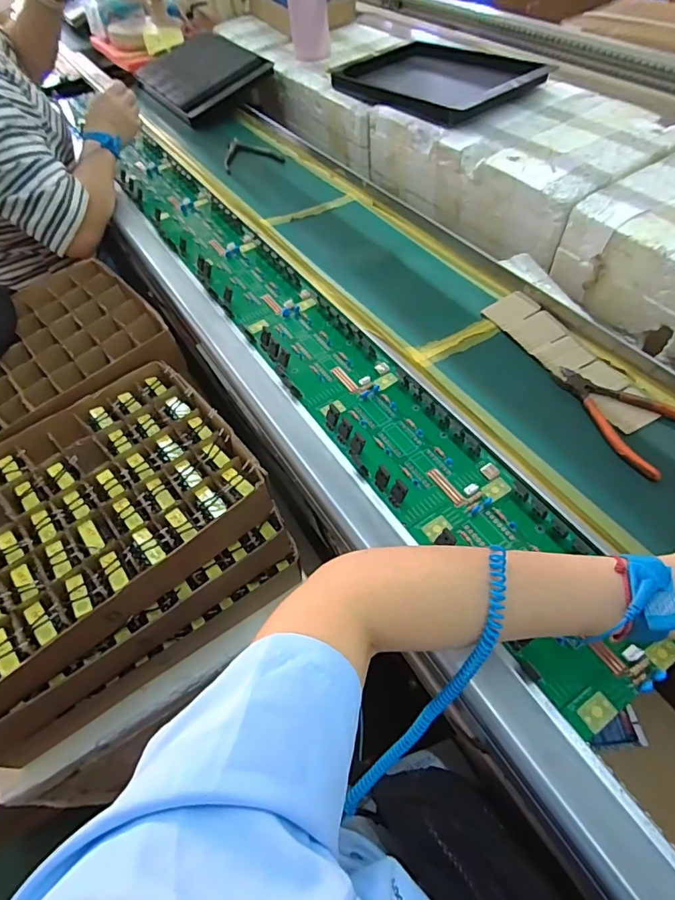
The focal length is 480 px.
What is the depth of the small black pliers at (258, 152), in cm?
89.0
